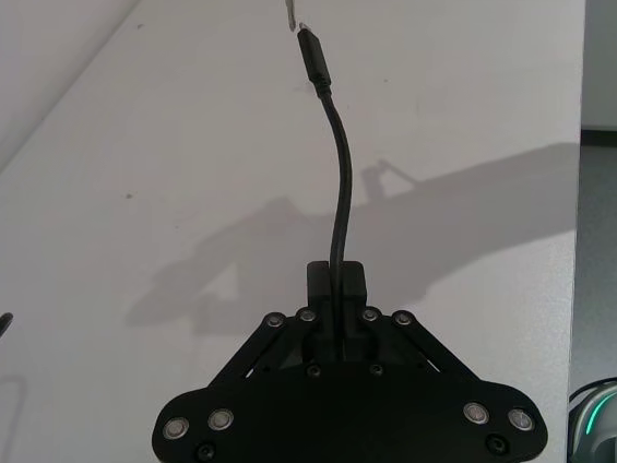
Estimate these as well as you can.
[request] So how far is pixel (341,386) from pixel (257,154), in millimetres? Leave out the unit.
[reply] 268
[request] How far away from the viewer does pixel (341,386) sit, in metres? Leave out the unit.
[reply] 0.106
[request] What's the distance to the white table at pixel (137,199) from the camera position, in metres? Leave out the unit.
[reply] 0.360
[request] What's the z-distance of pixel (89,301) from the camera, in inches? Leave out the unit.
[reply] 12.3
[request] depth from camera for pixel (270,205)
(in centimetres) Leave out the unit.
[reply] 31.6
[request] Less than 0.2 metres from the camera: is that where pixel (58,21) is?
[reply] nope
